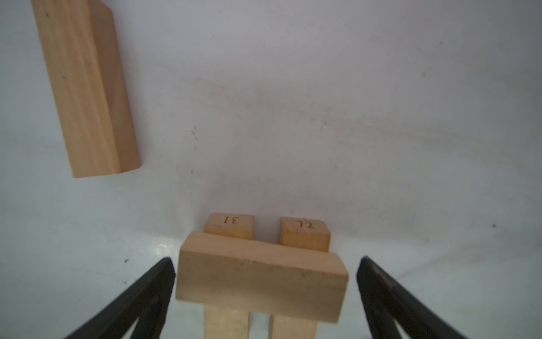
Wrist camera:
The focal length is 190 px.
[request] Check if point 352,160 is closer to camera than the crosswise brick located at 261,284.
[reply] No.
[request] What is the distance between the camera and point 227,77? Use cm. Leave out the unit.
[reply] 9.8
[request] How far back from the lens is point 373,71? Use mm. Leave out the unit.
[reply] 98
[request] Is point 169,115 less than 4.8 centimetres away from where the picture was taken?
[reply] No.
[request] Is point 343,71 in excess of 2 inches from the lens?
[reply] Yes.
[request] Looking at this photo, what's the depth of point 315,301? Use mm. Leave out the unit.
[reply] 85
